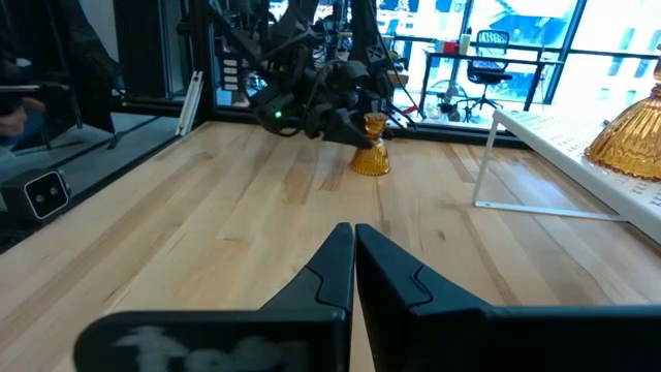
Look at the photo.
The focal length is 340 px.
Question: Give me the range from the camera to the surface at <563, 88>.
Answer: 3219mm

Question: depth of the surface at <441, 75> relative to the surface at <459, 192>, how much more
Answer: 2599mm

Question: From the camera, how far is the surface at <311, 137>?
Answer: 526mm

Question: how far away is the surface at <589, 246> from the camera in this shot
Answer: 402mm

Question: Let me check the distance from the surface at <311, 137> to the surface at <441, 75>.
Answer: 2957mm

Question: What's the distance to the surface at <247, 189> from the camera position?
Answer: 477mm

